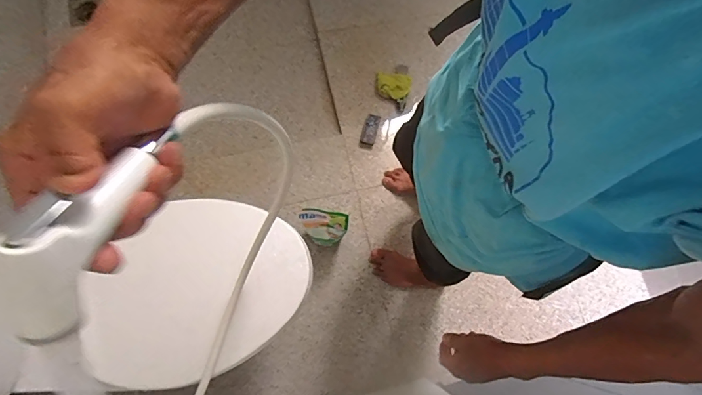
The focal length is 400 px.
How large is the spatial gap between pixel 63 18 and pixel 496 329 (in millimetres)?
1667

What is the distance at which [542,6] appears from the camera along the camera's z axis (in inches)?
8.30

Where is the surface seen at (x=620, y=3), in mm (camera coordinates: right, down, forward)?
(113, -82, 164)

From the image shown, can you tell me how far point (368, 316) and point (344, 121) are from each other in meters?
0.637

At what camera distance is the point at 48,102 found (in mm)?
200

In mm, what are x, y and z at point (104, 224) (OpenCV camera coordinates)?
(-135, 15, 227)

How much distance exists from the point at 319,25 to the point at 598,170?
1.371 metres

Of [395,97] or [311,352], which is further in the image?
[395,97]

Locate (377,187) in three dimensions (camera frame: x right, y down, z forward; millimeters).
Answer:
(88, -31, 1301)

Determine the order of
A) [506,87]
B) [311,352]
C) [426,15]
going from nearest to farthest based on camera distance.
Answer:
[506,87], [311,352], [426,15]

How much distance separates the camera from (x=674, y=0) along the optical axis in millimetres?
144

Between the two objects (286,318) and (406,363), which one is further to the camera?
(406,363)

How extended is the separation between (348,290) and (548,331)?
64.5 centimetres

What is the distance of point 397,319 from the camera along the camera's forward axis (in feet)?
3.863

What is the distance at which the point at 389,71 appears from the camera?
1421mm

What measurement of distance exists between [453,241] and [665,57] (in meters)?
0.395

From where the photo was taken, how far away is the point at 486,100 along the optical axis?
0.298 m

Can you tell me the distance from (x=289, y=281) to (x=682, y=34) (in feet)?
2.413

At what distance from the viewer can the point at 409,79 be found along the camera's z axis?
1433 millimetres

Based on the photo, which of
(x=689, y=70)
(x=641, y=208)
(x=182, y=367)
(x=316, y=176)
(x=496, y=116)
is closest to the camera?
(x=689, y=70)

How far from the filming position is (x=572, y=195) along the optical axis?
240 millimetres

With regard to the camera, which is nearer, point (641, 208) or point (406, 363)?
point (641, 208)

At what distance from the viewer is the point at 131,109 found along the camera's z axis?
0.238 metres
